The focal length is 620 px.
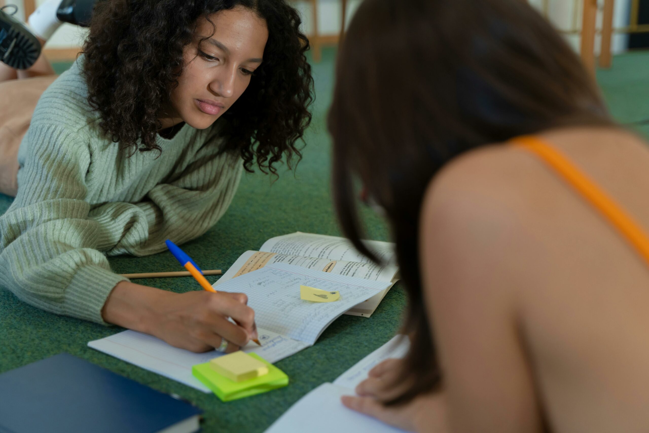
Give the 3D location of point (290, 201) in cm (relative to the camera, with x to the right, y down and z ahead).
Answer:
(-10, -5, 180)

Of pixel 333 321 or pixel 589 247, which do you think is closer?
pixel 589 247

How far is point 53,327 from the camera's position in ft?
3.29

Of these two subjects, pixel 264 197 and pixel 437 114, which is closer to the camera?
pixel 437 114

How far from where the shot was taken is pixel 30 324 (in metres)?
1.02

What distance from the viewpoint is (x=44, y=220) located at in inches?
42.8

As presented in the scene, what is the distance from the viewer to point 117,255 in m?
1.37

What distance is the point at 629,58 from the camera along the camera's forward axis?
4977 millimetres

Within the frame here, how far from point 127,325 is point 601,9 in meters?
4.59

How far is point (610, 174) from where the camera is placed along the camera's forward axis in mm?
494

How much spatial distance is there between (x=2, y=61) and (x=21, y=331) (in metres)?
0.95

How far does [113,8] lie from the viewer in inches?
49.1

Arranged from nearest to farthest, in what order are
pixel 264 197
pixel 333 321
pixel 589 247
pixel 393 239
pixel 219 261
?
pixel 589 247, pixel 393 239, pixel 333 321, pixel 219 261, pixel 264 197

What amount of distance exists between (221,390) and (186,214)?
774 millimetres

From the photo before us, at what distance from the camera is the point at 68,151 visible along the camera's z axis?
1.18m

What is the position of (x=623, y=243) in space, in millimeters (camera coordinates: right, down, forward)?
(229, 21, 473)

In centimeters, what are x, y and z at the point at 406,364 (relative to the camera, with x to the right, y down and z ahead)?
(9, 15, 65)

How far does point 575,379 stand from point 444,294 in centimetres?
12

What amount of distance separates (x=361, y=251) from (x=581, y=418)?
0.79 ft

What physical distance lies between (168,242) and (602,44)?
4.14 metres

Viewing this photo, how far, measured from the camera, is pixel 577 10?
5375 millimetres

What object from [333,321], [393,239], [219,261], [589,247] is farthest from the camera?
[219,261]

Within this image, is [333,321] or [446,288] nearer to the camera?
[446,288]
